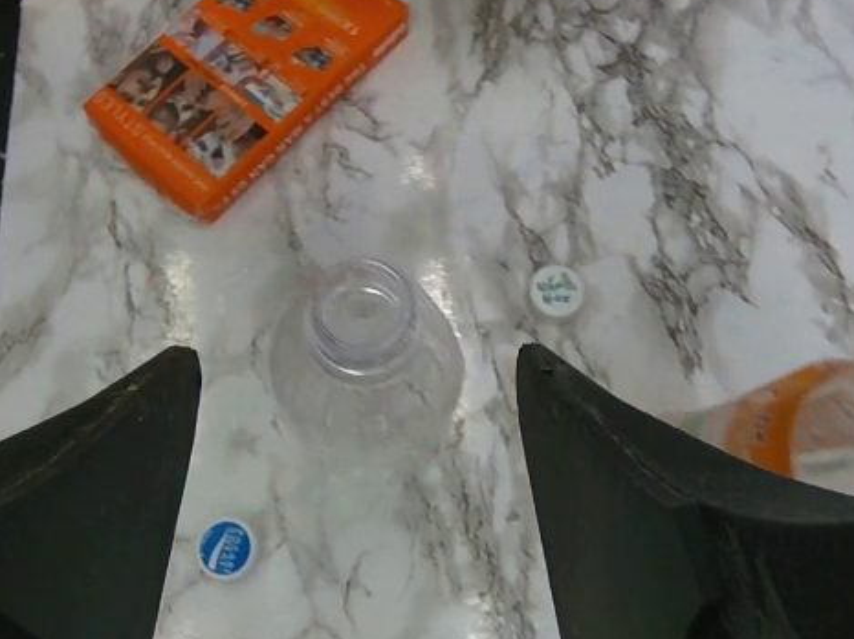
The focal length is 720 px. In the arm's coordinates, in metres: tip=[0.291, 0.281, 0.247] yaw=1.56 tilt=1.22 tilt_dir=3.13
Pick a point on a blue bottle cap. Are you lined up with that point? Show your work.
Blue bottle cap: pixel (226, 544)
Where the gripper would land if lowered vertically: (360, 401)
Offset right in the picture ≈ -0.068 m
Offset up in the picture ≈ -0.038 m
Picture right, in the arm's axes = (cos(yaw), sin(yaw)) = (cos(1.56), sin(1.56)) = (0.011, 1.000)
Picture up, in the arm's axes = (-sin(yaw), cos(yaw)) = (-1.000, 0.011)
Move = offset right × picture right + offset up × picture up = -0.068 × (0.011, 1.000) + (-0.038) × (-1.000, 0.011) = (0.037, -0.068) m
Goal = tip + move = (0.291, 0.281) + (0.037, -0.068) = (0.328, 0.213) m
Distance to move = √(0.037² + (-0.068)²) = 0.077 m
Lined up (within 0.02 m)? 0.077 ≥ 0.02, so no
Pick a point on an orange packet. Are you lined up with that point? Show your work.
Orange packet: pixel (206, 108)
Where the gripper would land if lowered vertically: (360, 401)
Offset right in the picture ≈ -0.091 m
Offset up in the picture ≈ 0.194 m
Picture right, in the arm's axes = (cos(yaw), sin(yaw)) = (cos(1.56), sin(1.56)) = (0.011, 1.000)
Picture up, in the arm's axes = (-sin(yaw), cos(yaw)) = (-1.000, 0.011)
Move = offset right × picture right + offset up × picture up = -0.091 × (0.011, 1.000) + 0.194 × (-1.000, 0.011) = (-0.195, -0.089) m
Goal = tip + move = (0.291, 0.281) + (-0.195, -0.089) = (0.096, 0.192) m
Distance to move = √((-0.195)² + (-0.089)²) = 0.214 m
Lined up (within 0.02 m)? 0.214 ≥ 0.02, so no
